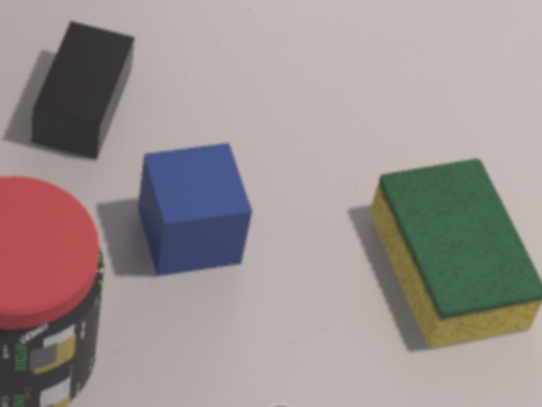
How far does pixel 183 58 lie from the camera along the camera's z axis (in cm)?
94.9

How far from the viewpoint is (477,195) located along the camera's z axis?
0.872 meters

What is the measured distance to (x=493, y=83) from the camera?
97.1 centimetres

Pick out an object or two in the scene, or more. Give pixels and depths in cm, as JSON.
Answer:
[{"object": "block", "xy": [83, 90], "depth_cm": 88.2}, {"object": "cube", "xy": [193, 209], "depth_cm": 82.3}, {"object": "jar", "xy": [11, 299], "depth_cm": 71.6}, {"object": "sponge", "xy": [456, 251], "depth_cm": 84.6}]

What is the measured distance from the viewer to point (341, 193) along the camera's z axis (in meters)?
0.903
